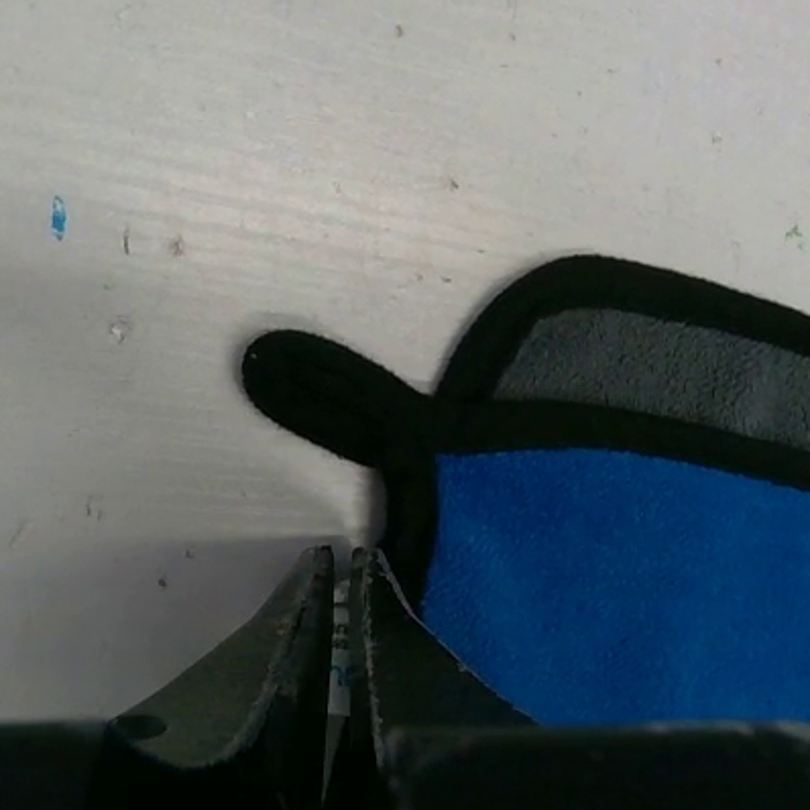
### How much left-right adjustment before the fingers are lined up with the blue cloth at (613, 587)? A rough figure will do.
right 6 centimeters

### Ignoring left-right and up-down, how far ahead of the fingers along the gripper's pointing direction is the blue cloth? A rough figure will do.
about 1 centimeter

